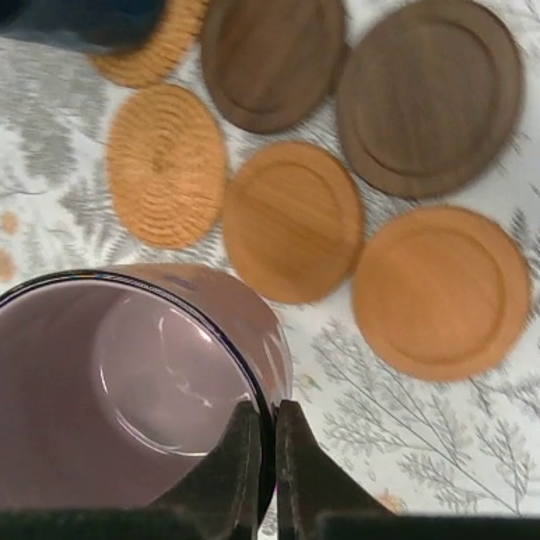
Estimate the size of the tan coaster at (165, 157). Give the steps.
True span ≈ 9.7 cm
Edge pixels: (166, 84), (166, 246)
Span in the image = 246 - 84 = 162 px
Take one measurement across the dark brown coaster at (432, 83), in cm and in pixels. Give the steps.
True span ≈ 8.6 cm
Edge pixels: (337, 99), (521, 99)
Span in the image = 521 - 337 = 184 px
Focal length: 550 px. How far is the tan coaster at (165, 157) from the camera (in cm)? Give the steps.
Distance from the camera = focal length · true span / span in the image = 550 · 9.7 / 162 = 32.9 cm
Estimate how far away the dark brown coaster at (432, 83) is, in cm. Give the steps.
Distance from the camera = focal length · true span / span in the image = 550 · 8.6 / 184 = 25.7 cm
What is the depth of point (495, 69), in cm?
24.0
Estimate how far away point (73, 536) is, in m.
0.033
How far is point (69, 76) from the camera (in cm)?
36.8
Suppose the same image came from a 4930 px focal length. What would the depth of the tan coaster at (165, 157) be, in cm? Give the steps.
Distance from the camera = focal length · true span / span in the image = 4930 · 9.7 / 162 = 295.2 cm
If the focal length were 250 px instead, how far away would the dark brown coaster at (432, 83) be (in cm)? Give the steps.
Distance from the camera = focal length · true span / span in the image = 250 · 8.6 / 184 = 11.7 cm
